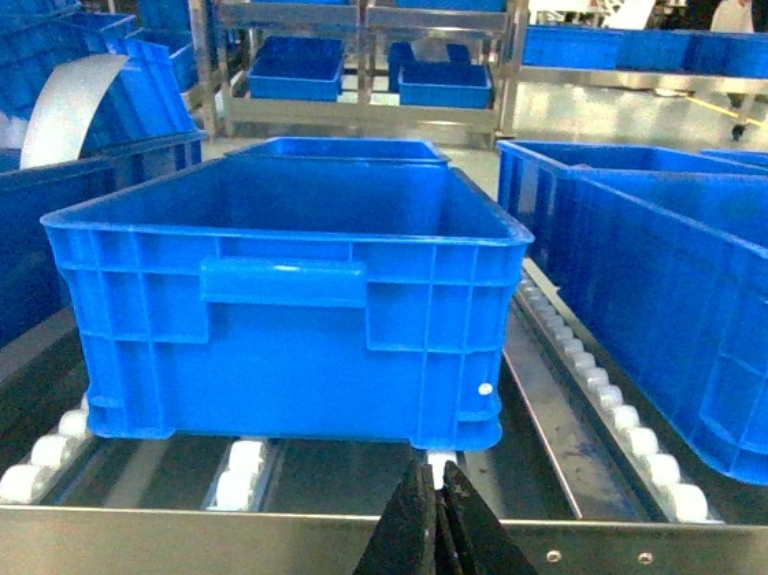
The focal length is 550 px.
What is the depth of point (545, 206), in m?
0.83
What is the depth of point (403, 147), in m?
1.08
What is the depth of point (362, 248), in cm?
34.7
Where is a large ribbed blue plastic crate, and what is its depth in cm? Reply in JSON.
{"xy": [693, 281], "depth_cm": 43.4}
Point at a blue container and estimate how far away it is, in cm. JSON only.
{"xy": [242, 281], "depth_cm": 34.5}
